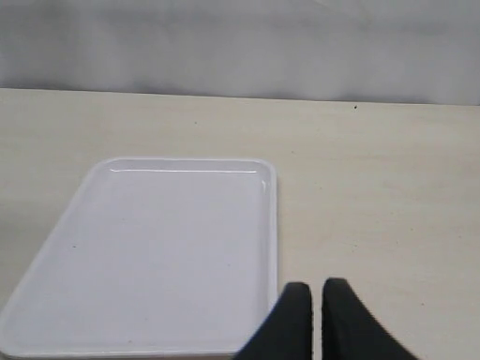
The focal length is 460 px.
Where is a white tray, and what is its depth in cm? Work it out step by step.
Position in the image: (156, 264)
Opposite edges: (34, 259), (275, 256)
Size in the image = sqrt((275 - 34)^2 + (259 - 256)^2) = 241 px
Real size ≈ 19.3 cm
Distance = focal length * real size / size in the image = 460 * 19.3 / 241 = 36.8 cm
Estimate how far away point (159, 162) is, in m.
0.508
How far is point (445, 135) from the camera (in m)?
0.610
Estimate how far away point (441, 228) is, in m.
0.443
